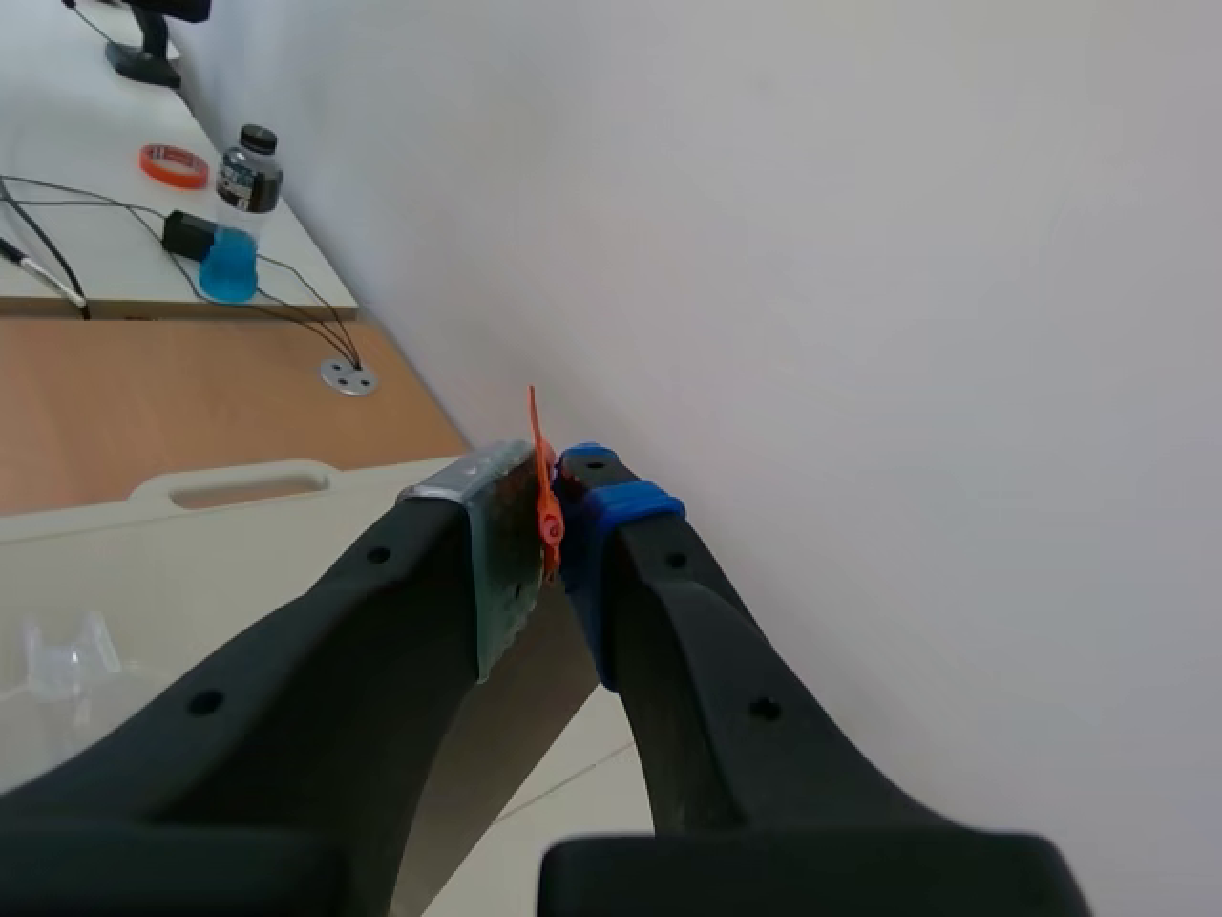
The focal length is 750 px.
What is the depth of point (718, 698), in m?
0.066
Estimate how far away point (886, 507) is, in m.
0.642
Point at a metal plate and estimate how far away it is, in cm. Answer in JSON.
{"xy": [350, 381], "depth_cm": 98.9}
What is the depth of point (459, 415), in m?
1.013
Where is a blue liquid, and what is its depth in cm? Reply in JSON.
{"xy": [226, 272], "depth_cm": 95.3}
